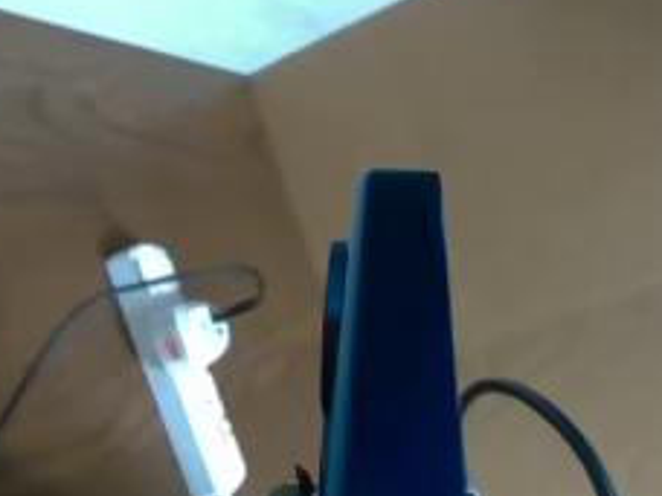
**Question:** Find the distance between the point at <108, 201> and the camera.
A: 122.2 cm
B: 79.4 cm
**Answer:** B

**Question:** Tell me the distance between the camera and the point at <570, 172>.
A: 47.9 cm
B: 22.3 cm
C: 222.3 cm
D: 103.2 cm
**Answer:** D

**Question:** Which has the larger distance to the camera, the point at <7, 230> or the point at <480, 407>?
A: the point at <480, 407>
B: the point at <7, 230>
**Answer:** A

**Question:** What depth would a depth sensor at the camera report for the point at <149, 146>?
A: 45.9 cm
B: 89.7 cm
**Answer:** B

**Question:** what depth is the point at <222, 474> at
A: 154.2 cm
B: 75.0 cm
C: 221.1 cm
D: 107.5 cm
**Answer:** B

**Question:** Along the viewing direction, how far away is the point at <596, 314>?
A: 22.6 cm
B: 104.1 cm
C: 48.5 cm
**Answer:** B

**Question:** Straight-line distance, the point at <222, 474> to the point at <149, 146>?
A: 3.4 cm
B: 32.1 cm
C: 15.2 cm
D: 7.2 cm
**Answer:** B

